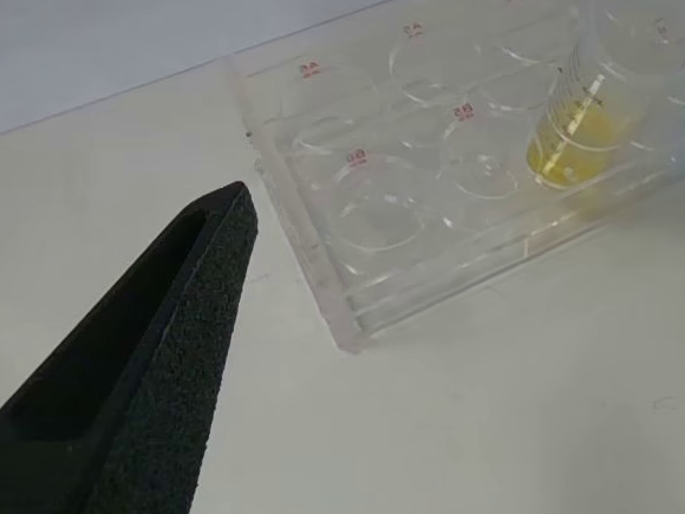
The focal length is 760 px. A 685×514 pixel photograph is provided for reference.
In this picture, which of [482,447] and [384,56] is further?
[384,56]

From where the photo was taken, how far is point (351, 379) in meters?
0.279

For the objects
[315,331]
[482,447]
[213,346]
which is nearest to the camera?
[213,346]

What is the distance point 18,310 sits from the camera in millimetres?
306

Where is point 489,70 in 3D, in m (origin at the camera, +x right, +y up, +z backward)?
(0.064, 0.081, -0.323)

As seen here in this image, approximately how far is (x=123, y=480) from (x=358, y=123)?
0.252 m

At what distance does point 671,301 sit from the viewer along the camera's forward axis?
0.274 meters

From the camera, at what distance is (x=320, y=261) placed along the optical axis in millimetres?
297

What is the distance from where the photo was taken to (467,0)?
0.342 m

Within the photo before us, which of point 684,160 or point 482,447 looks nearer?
point 482,447

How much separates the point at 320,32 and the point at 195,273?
26.1 centimetres

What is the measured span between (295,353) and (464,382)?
0.062 m

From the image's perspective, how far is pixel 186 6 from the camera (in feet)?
1.162

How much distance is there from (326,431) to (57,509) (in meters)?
0.204

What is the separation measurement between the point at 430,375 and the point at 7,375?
148 mm

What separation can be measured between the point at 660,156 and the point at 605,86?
0.116 meters

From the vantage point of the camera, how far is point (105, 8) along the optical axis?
0.357 metres

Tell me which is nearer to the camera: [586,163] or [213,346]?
[213,346]

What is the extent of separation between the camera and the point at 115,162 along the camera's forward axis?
32.8 cm

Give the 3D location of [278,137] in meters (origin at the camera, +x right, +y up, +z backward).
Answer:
(-0.025, 0.049, -0.322)

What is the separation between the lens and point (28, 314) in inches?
11.99

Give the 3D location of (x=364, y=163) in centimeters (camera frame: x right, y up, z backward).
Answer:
(1.0, 3.8, -31.1)

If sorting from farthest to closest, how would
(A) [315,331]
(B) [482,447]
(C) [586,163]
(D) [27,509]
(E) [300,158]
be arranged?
1. (E) [300,158]
2. (A) [315,331]
3. (B) [482,447]
4. (C) [586,163]
5. (D) [27,509]
